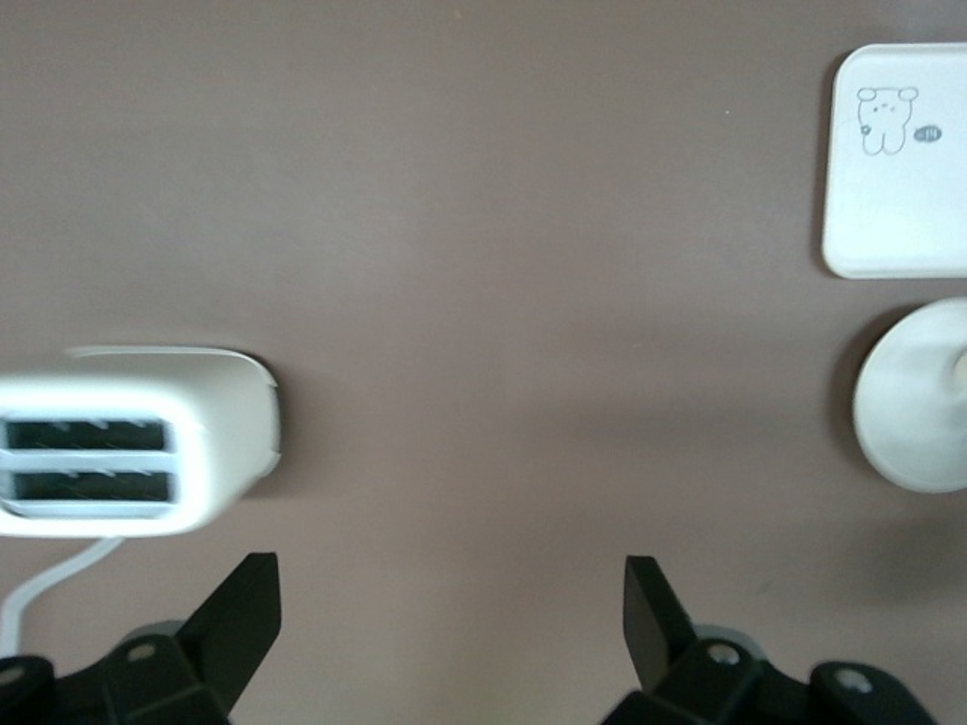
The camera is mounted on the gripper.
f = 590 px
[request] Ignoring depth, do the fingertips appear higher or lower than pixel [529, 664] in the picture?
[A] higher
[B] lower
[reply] [A]
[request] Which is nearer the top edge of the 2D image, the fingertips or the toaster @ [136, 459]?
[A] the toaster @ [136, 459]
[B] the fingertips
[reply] [A]
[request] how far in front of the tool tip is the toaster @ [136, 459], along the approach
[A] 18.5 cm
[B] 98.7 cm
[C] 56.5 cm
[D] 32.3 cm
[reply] [D]
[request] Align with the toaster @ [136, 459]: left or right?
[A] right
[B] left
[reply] [B]
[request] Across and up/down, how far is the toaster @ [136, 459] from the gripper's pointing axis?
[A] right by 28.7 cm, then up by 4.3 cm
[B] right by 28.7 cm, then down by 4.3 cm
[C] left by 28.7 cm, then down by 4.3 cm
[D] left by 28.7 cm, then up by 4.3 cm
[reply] [C]
